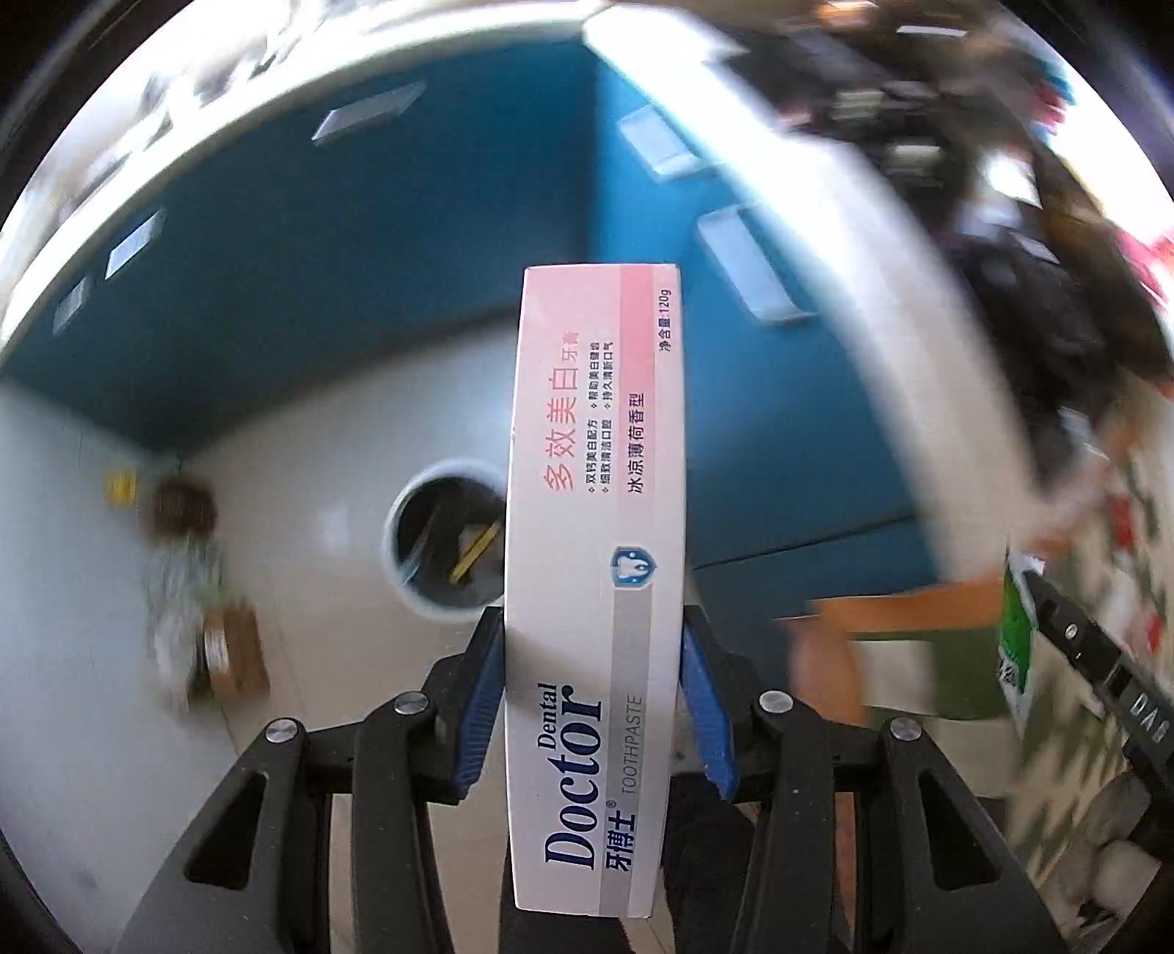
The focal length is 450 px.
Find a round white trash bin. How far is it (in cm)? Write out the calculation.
Pixel: (441, 547)
Edge pixels: (443, 616), (446, 463)
Apparent span = √((446 − 443)² + (616 − 463)²) = 153 px
Real span ≈ 24.6 cm
Depth = focal length × real span ÷ apparent span = 450 × 24.6 ÷ 153 = 72.4 cm
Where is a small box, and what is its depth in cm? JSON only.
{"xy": [245, 651], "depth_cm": 74.3}
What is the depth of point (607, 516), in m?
0.11
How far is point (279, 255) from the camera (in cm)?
52.3
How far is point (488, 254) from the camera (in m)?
0.76
